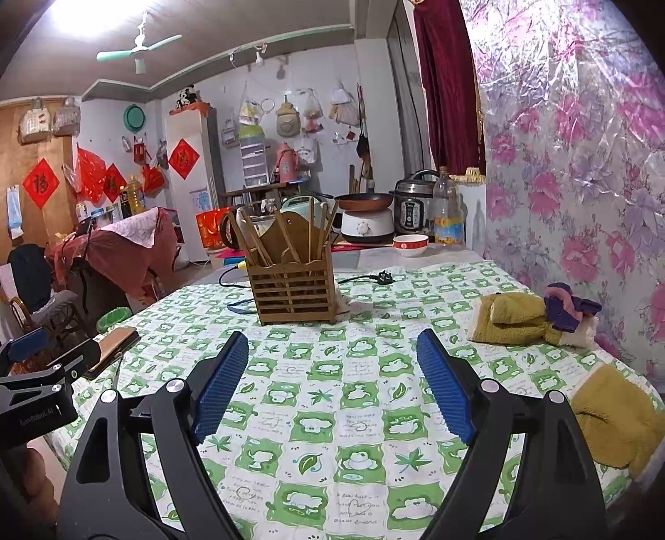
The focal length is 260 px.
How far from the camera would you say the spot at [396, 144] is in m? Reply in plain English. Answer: Measured from the camera, the spot at [396, 144] is 2.153 metres away.
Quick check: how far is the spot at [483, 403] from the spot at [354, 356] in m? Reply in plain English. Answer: The distance separating the spot at [483, 403] and the spot at [354, 356] is roughly 0.291 metres.
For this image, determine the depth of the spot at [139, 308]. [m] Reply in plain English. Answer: Along the camera's viewing axis, the spot at [139, 308] is 1.660 metres out.
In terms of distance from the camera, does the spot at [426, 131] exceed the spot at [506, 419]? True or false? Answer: True.
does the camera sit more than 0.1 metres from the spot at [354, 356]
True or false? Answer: True.
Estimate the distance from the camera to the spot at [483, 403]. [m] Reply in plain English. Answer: The camera sees the spot at [483, 403] at a depth of 0.063 metres.
